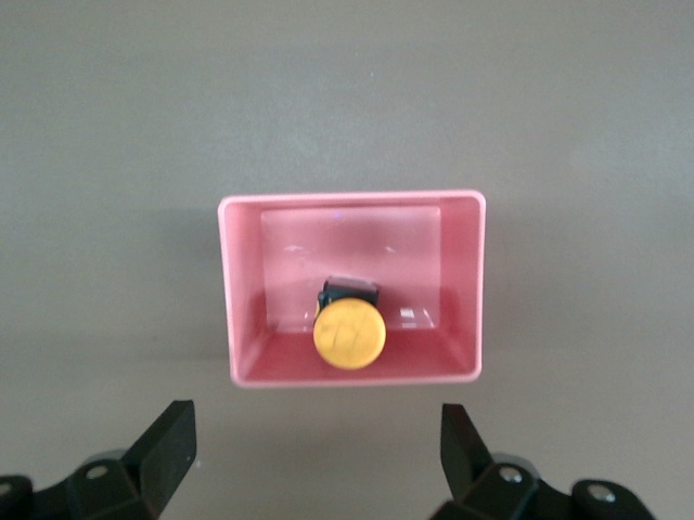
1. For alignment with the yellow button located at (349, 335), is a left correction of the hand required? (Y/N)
N
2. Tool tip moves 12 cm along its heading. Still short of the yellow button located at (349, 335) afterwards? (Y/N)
N
